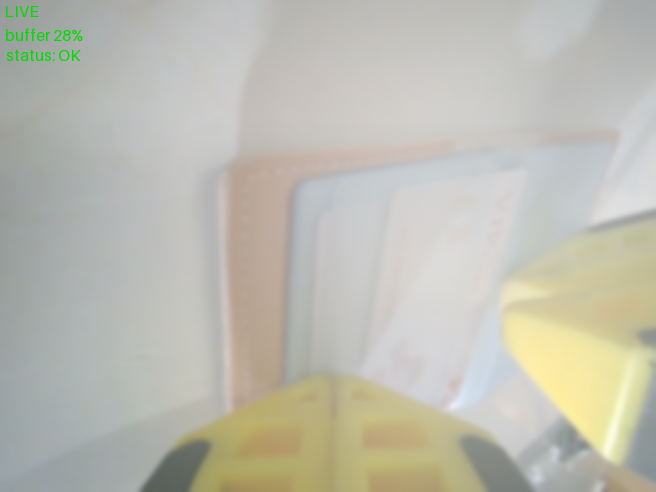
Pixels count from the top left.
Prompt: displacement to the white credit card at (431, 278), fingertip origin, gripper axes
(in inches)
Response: Right: 1.0 inches / up: 0.7 inches / forward: 0.9 inches.

